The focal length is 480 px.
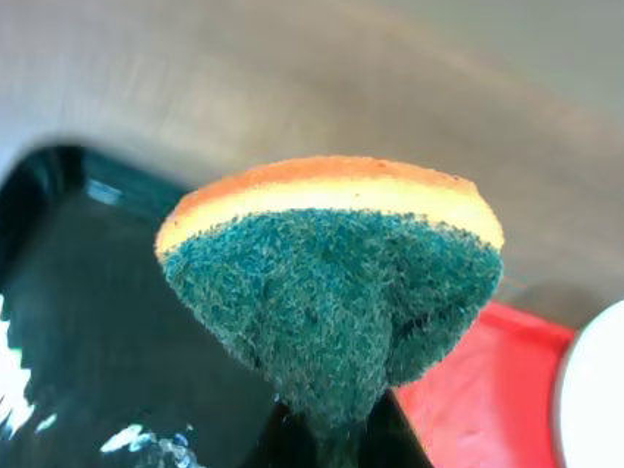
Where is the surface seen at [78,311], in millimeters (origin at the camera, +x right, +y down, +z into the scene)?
(-122, 41, 257)

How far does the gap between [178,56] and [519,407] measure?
1.095ft

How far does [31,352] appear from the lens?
0.24 meters

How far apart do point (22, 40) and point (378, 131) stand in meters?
0.24

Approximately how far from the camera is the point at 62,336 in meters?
0.25

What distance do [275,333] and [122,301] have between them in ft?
0.70

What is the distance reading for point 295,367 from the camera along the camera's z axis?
7.6 centimetres

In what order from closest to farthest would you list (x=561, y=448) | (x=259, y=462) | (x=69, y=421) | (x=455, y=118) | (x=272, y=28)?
(x=259, y=462)
(x=69, y=421)
(x=561, y=448)
(x=272, y=28)
(x=455, y=118)

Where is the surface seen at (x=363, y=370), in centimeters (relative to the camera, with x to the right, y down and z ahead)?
(0.8, 2.1, 7.3)

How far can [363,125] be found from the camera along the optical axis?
357 mm

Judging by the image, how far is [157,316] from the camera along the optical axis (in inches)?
10.54

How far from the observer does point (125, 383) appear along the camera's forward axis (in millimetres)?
253

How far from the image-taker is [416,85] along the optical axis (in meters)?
0.39

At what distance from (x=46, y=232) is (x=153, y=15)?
0.17 m

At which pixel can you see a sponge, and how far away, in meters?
(332, 275), 0.070 meters

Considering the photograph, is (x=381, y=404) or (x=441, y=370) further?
(x=441, y=370)

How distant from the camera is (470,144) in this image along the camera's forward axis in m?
0.39

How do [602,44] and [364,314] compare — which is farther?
[602,44]
